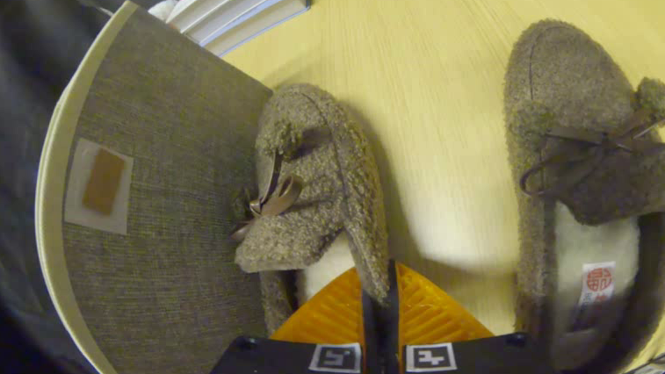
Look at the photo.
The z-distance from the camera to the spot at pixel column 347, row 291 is 12.0 cm.
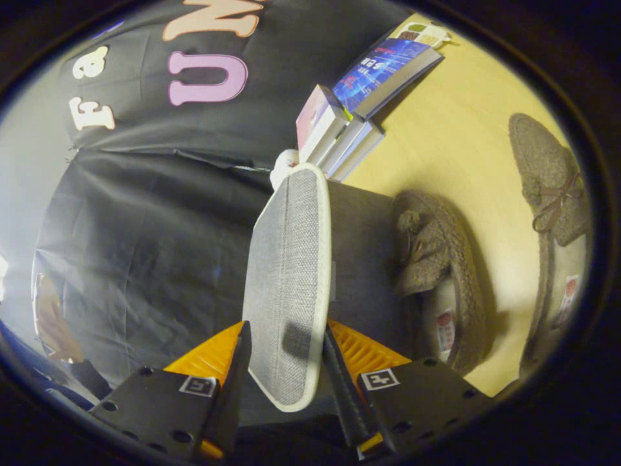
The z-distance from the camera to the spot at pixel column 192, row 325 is 65.4 cm.
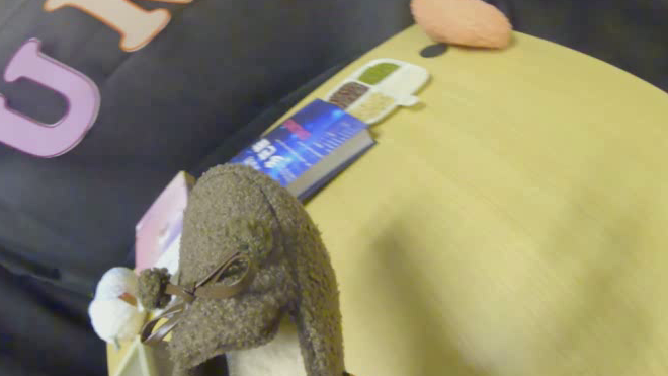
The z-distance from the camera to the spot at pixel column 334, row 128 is 47.2 cm.
